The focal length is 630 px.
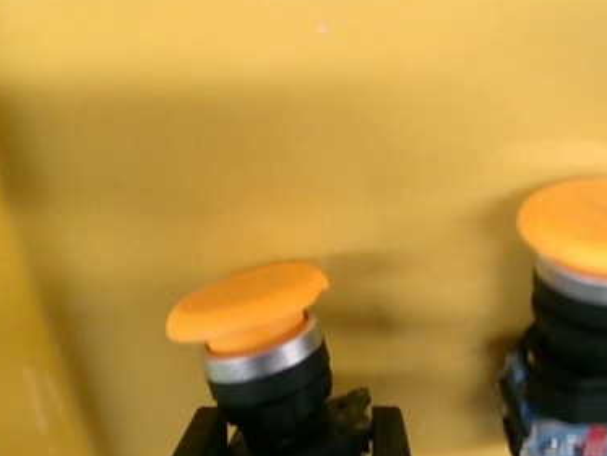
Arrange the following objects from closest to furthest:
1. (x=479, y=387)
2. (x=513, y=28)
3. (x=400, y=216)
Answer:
(x=513, y=28) → (x=400, y=216) → (x=479, y=387)

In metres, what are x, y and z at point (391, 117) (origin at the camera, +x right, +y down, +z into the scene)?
(0.021, -0.026, 0.149)

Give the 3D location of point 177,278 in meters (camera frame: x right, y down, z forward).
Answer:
(-0.034, 0.014, 0.170)

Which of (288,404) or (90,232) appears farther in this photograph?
(90,232)

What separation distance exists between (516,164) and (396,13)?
0.047 meters

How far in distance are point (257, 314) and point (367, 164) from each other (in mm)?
45

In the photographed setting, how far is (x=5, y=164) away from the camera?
0.515 feet

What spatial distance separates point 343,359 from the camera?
7.00 inches

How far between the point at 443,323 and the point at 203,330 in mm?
68

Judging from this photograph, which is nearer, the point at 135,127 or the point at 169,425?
the point at 135,127

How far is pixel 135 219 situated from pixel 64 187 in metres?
0.019

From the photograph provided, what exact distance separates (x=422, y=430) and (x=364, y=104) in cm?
10.1

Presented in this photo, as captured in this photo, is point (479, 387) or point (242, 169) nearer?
point (242, 169)

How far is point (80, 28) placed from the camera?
14.4cm

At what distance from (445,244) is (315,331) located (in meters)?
0.042

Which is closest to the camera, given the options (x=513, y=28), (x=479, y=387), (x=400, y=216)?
(x=513, y=28)

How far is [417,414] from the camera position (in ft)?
0.607

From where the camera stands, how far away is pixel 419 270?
16.5 centimetres

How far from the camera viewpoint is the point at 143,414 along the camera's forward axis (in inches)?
7.46

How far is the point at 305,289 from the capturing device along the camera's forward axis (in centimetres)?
15.0

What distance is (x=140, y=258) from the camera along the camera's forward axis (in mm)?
168

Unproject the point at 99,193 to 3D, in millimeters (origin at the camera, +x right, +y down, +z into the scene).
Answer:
(-52, -9, 161)

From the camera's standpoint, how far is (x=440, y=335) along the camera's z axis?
0.568 feet
